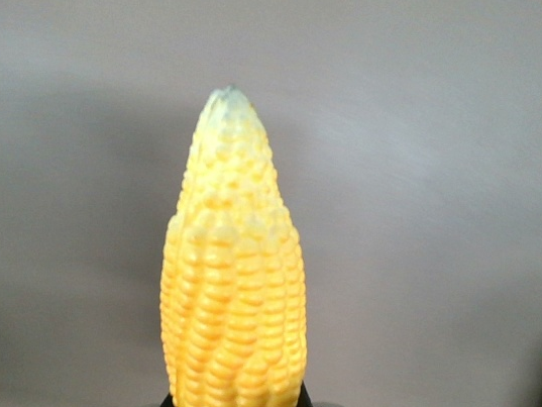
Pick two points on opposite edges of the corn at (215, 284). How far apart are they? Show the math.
Real span ≈ 4.1 cm
Edge pixels: (160, 286), (303, 283)
Span in pixels = √((303 − 160)² + (286 − 283)²) = 143 px
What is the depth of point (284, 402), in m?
0.115
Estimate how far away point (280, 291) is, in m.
0.104
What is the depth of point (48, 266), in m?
0.315
